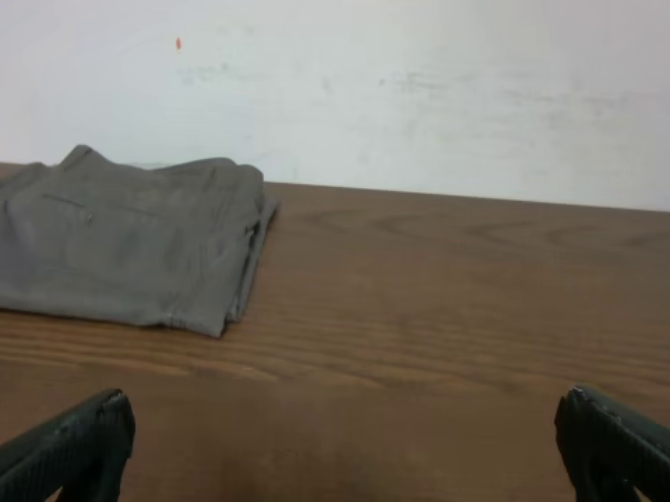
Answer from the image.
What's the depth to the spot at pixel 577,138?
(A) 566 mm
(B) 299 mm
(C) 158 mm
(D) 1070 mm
(A)
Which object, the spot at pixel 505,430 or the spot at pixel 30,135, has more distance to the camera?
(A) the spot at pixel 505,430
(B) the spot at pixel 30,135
(B)
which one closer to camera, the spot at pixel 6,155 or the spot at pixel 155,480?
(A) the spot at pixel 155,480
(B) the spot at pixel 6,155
(A)
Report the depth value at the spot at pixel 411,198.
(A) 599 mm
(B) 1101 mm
(A)
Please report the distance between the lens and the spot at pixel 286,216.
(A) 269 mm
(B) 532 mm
(B)
